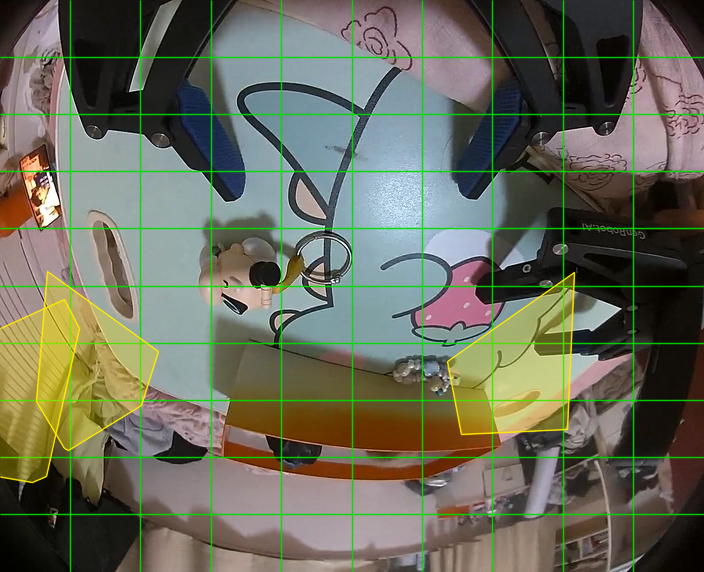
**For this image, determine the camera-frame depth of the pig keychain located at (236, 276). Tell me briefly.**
Maybe 4.3 inches.

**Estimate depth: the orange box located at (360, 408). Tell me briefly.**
6.9 inches from the camera.

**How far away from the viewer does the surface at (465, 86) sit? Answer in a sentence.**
That's 2.9 inches.

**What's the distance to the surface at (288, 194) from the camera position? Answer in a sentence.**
Its depth is about 4.7 inches.

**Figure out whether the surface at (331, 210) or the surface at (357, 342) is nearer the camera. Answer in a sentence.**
Pretty sure it's the surface at (331, 210).

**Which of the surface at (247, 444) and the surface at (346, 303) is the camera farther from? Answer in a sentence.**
The surface at (247, 444) is further.

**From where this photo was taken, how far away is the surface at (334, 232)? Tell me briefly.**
Maybe 5.2 inches.

